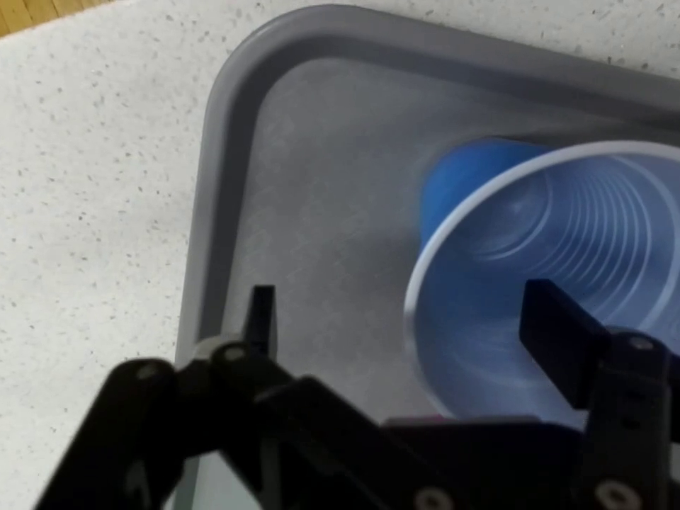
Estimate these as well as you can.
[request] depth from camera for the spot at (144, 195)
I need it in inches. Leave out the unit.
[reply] 10.1
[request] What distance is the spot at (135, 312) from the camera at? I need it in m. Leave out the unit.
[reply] 0.286
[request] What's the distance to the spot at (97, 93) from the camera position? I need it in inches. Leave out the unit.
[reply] 9.4
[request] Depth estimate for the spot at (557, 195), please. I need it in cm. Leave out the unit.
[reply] 22.5
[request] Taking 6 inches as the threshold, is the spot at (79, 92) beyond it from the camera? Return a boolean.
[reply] True
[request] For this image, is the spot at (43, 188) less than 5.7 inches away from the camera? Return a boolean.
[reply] False
